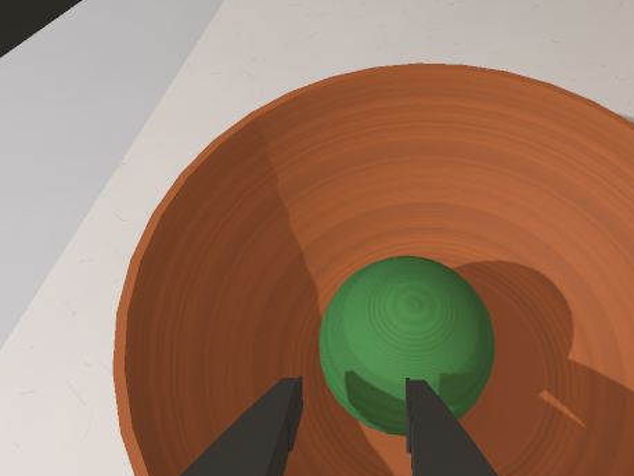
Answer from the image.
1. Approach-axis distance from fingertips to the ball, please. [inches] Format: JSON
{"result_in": 0.5}
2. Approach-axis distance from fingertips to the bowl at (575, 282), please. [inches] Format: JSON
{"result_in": 3.1}
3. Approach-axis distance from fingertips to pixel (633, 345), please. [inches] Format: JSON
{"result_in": 2.2}
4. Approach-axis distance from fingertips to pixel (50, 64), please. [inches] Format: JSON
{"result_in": 6.8}
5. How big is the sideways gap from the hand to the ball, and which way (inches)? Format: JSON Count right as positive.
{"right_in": 0.5}
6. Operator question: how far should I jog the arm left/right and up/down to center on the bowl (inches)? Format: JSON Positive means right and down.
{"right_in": 3.2, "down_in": -0.1}
